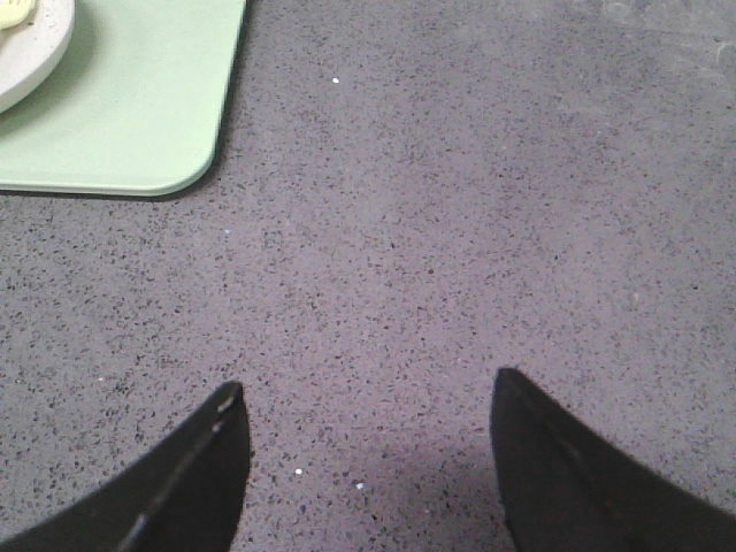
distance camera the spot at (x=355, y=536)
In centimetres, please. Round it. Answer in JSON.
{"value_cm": 24}

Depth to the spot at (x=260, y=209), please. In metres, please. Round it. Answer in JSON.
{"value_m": 0.33}

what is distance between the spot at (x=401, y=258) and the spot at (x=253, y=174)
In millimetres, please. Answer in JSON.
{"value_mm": 106}

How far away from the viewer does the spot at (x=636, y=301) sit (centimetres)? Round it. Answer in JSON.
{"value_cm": 31}

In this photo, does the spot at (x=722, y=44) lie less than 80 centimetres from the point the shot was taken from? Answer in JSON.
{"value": true}

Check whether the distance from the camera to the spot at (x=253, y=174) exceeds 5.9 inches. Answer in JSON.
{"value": true}

